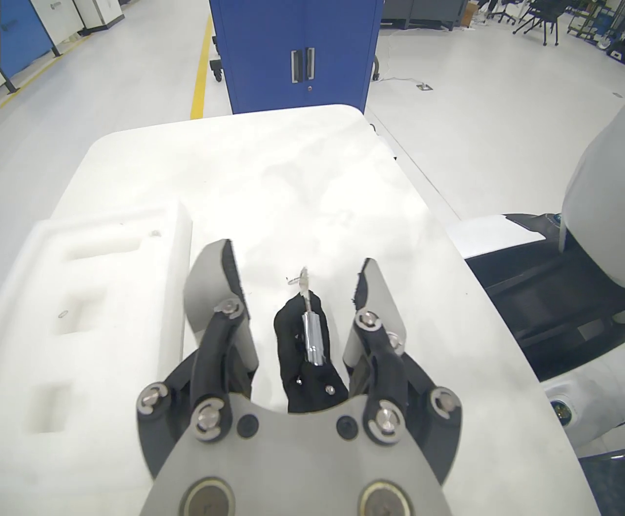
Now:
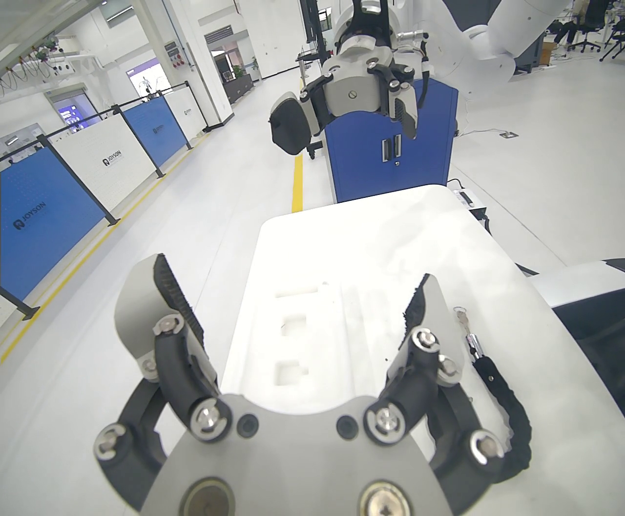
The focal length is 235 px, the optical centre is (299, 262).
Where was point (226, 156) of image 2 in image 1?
[105, 66]
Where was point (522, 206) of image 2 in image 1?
[428, 160]
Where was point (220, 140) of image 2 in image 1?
[101, 47]
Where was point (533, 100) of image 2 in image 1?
[451, 57]
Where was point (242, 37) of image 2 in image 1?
out of view
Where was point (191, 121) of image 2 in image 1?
[60, 20]
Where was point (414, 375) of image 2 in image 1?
on the gripper
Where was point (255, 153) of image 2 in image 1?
[145, 66]
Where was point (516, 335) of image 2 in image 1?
[429, 309]
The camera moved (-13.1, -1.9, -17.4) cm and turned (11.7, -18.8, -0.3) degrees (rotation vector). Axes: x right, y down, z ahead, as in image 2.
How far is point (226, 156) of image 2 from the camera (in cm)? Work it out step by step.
In image 1: (105, 66)
Lens distortion: too large to triangulate
Depth ≈ 379.1 cm
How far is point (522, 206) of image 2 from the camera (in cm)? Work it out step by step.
In image 1: (428, 160)
Lens distortion: too large to triangulate
Depth ≈ 138.8 cm
